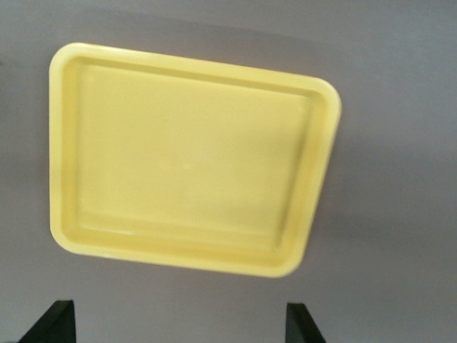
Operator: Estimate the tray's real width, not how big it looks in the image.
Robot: 33.6 centimeters
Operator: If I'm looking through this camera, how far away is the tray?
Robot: 45.9 centimeters
